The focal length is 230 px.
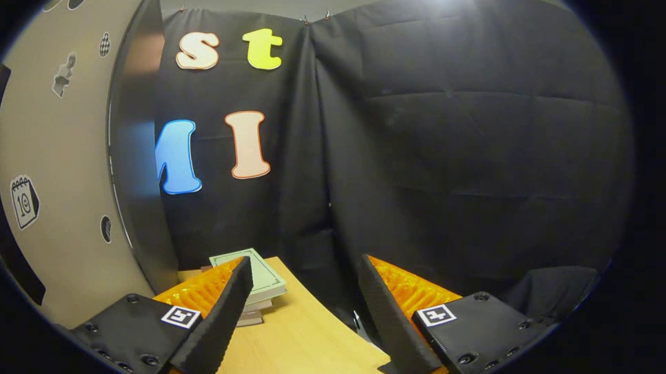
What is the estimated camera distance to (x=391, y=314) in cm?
8.6

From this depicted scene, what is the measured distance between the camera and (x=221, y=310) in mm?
80

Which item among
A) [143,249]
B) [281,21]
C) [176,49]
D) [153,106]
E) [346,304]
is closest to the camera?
[143,249]

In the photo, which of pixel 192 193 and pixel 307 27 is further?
pixel 307 27

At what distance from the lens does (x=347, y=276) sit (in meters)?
0.895

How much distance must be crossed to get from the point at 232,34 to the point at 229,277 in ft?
3.176

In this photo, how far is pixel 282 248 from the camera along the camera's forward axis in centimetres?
89.0

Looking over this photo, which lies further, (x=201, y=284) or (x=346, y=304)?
(x=346, y=304)

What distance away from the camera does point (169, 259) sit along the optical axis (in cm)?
44.7

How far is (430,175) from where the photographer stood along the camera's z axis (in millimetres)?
665

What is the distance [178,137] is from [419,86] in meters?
0.815

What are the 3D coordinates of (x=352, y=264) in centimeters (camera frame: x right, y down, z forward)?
(8.7, 35.8, 85.3)

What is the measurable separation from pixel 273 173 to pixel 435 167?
22.72 inches

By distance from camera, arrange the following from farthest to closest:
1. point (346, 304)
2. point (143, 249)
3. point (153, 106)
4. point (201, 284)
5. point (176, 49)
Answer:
point (346, 304)
point (176, 49)
point (153, 106)
point (143, 249)
point (201, 284)

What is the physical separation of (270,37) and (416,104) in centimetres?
68.9

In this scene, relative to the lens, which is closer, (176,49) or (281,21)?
(176,49)

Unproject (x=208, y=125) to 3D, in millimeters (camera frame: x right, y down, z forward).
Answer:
(-420, -233, 635)

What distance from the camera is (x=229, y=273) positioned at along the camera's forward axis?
0.117 metres

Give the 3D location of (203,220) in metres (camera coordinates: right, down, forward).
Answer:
(-0.449, 0.142, 0.669)

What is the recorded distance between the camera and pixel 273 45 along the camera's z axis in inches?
28.84

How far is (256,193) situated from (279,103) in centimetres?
40.5

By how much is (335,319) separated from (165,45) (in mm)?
1151

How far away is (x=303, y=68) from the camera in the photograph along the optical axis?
0.789 m
